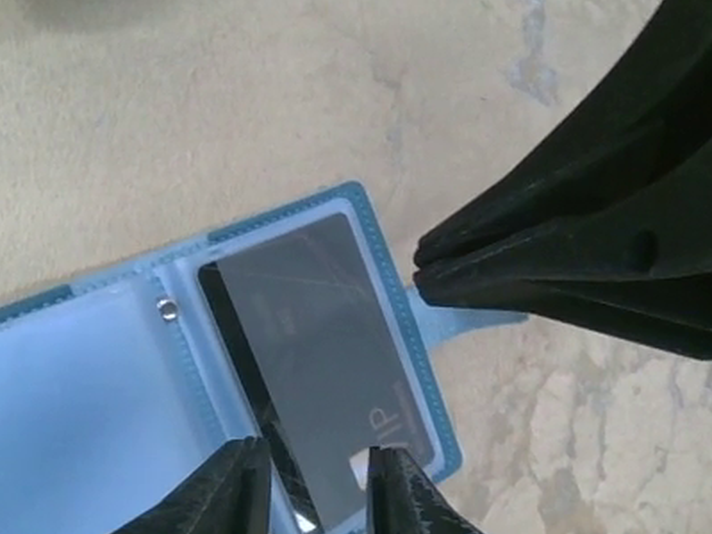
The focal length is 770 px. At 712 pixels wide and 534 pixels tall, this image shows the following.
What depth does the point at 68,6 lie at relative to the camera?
21.0cm

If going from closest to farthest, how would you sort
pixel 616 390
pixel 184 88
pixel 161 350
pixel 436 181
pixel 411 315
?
pixel 161 350, pixel 184 88, pixel 411 315, pixel 436 181, pixel 616 390

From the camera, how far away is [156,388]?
0.20m

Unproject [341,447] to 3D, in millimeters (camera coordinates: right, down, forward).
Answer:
(-4, 54, 229)

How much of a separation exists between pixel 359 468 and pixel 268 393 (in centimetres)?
3.9

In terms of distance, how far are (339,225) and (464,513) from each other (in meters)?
0.11

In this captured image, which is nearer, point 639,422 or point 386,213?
point 386,213

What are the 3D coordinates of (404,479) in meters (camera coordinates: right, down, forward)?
(0.007, 0.032, 0.114)

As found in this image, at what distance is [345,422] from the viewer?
231mm

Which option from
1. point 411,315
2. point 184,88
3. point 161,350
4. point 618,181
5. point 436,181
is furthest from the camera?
point 436,181

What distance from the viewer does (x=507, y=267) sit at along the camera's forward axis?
0.590 feet

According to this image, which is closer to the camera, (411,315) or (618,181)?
(618,181)

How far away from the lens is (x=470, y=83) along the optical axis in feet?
0.97

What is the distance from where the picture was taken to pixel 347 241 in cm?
24.0

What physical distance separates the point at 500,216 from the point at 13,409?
12.1 centimetres

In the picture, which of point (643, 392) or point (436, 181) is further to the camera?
point (643, 392)

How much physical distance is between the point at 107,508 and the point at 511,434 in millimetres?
156

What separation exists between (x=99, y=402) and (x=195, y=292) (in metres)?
0.04

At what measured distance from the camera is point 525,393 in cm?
29.2

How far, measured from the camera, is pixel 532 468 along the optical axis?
289 millimetres

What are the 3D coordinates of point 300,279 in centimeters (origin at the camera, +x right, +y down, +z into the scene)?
(-1.6, 0.4, 22.9)

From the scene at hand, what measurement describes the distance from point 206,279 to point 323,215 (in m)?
0.05

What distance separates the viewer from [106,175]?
209 mm
